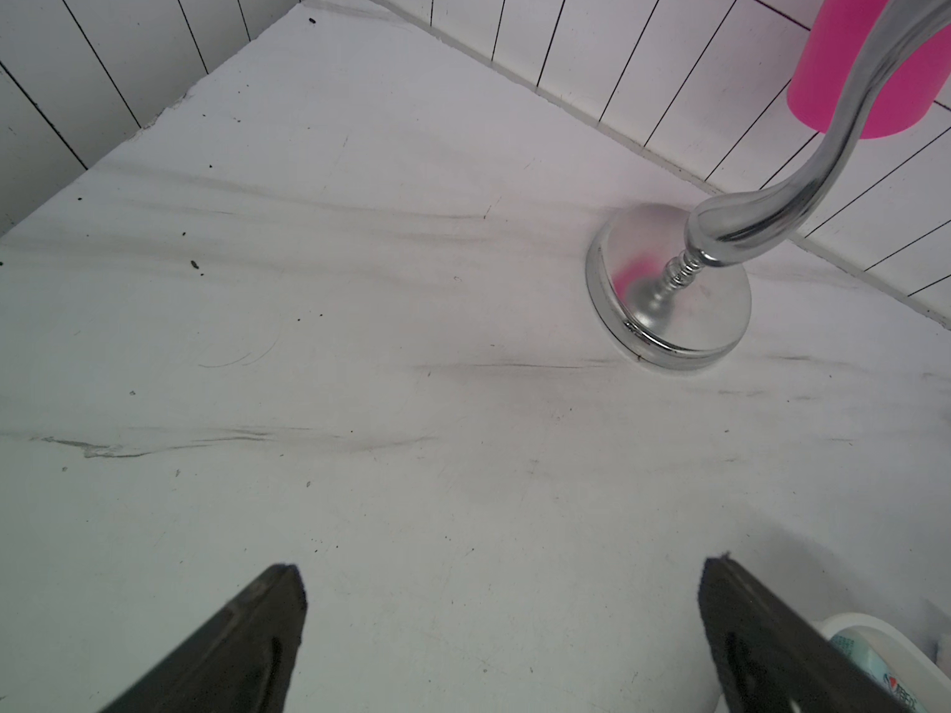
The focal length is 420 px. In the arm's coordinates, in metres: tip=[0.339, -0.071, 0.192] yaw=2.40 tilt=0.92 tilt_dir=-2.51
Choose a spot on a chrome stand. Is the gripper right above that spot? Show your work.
Chrome stand: pixel (666, 280)
Going straight down, the gripper lands at: (413, 555)
Offset right in the picture ≈ 0.189 m
Offset up in the picture ≈ 0.191 m
Picture right, in the arm's axes = (cos(yaw), sin(yaw)) = (cos(2.40), sin(2.40)) = (-0.737, 0.675)
Picture up, in the arm's axes = (-sin(yaw), cos(yaw)) = (-0.675, -0.737)
Move = offset right · picture right + offset up · picture up = 0.189 · (-0.737, 0.675) + 0.191 · (-0.675, -0.737) = (-0.268, -0.013) m
Goal = tip + move = (0.339, -0.071) + (-0.268, -0.013) = (0.071, -0.084) m
Length of the move = √((-0.268)² + (-0.013)²) = 0.268 m
Lined up (within 0.02 m)? 0.268 ≥ 0.02, so no
